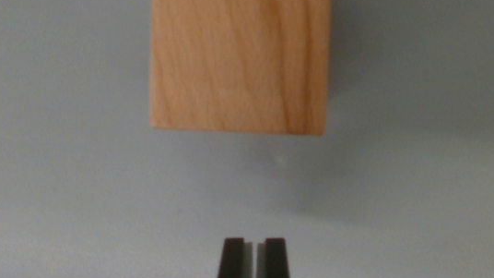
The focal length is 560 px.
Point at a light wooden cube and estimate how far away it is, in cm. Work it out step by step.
Pixel: (241, 42)
Edges: (150, 41), (329, 45)
Apparent size = √((329 − 150)² + (45 − 41)²) = 179 px
Actual size ≈ 4.4 cm
Distance = focal length × actual size ÷ apparent size = 560 × 4.4 ÷ 179 = 13.8 cm
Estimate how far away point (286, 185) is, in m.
0.18
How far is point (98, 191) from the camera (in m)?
0.18
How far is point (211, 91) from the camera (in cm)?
13.8
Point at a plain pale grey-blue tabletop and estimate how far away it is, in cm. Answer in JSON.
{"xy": [50, 189], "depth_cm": 18.4}
